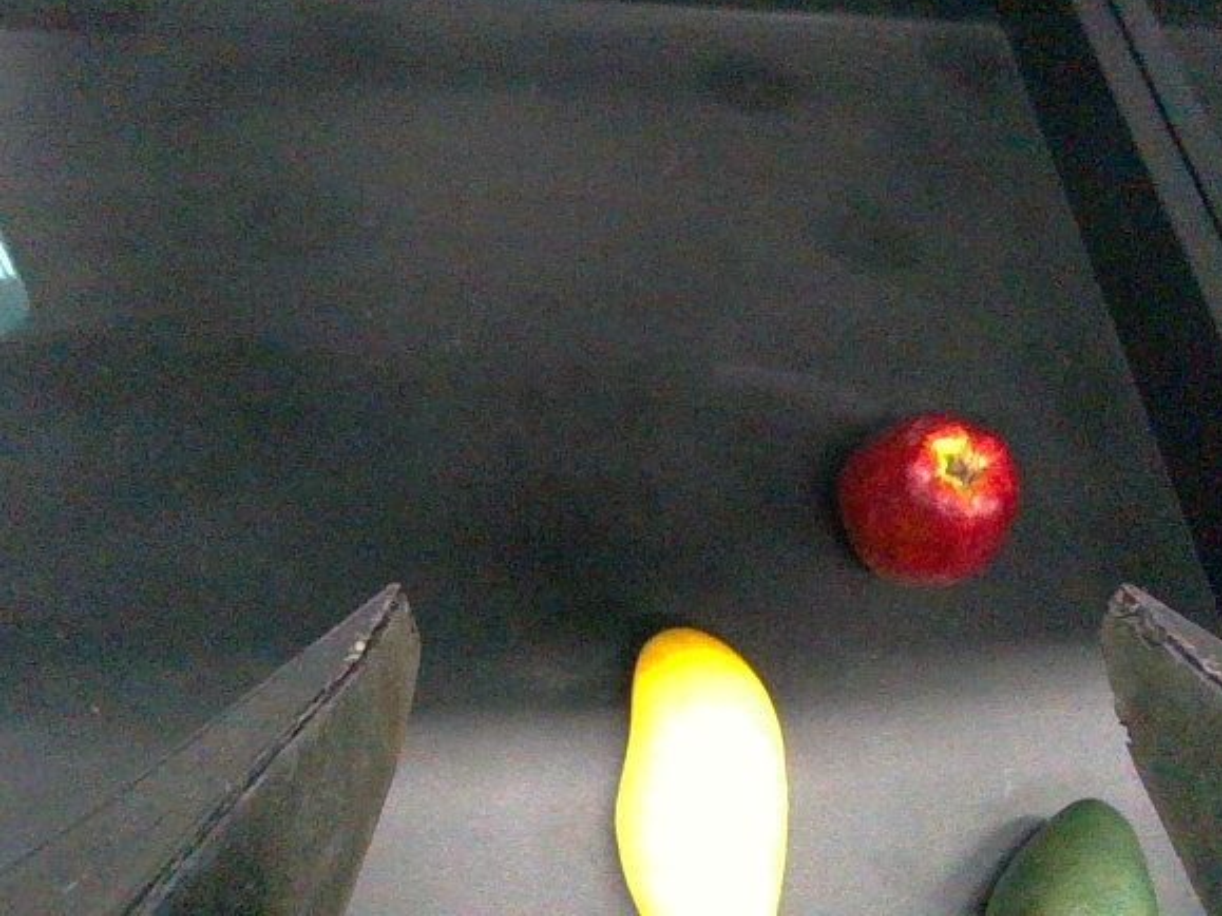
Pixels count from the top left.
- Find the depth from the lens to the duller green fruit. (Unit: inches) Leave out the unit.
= 11.9
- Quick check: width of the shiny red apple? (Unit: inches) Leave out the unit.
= 2.9
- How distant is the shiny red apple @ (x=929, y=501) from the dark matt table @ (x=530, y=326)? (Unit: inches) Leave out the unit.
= 8.6
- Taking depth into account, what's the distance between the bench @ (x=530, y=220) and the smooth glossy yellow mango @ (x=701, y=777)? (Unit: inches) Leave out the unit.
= 12.1
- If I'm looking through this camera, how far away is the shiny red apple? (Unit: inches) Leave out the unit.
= 13.1
